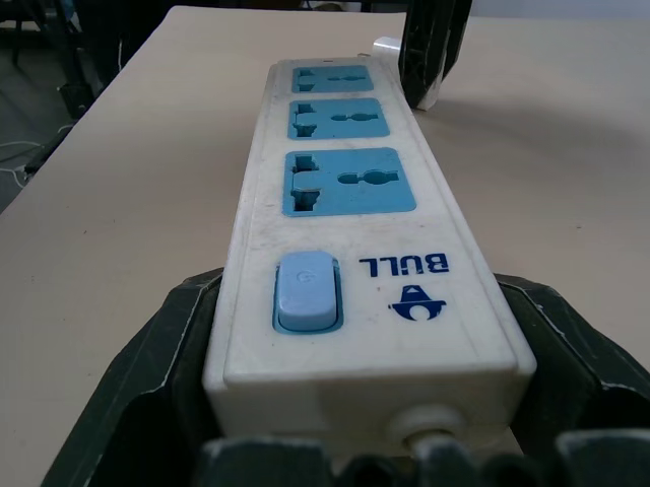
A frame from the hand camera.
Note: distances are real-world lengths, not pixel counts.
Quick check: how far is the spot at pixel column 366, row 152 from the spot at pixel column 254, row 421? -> 0.075 m.
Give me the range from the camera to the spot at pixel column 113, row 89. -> 0.276 m.
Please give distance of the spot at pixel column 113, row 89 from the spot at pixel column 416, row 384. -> 0.297 m.
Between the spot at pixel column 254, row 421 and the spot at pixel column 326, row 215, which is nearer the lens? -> The spot at pixel column 254, row 421.
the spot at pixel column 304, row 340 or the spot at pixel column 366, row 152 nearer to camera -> The spot at pixel column 304, row 340.
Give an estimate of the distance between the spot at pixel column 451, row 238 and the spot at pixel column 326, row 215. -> 0.027 m.
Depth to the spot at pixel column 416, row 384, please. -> 0.061 m.
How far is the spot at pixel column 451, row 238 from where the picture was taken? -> 0.080 m.
